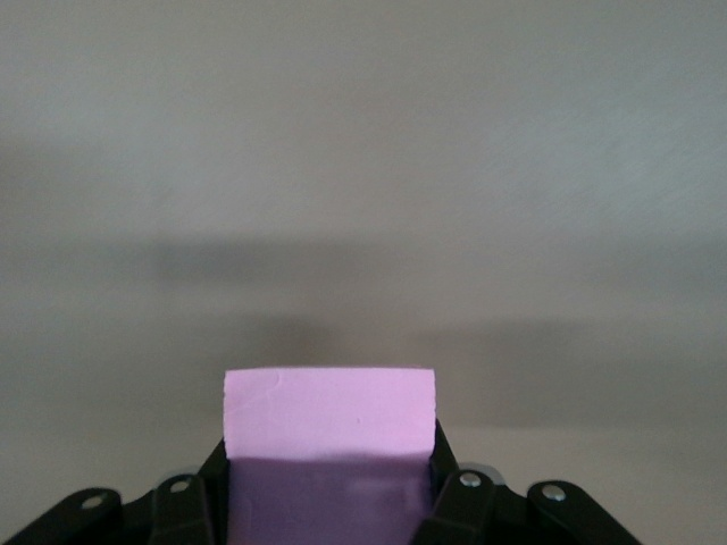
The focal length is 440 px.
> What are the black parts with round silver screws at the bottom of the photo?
They look like the fingers of the gripper.
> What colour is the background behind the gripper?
The background is a dull grey.
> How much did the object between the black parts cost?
I can't tell from the photo.
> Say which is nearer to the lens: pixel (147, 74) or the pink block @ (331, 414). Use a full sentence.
Looking at pixel (147, 74) and the pink block @ (331, 414), what sits nearer the lens is the pink block @ (331, 414).
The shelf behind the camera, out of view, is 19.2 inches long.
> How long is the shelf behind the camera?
19.2 inches.
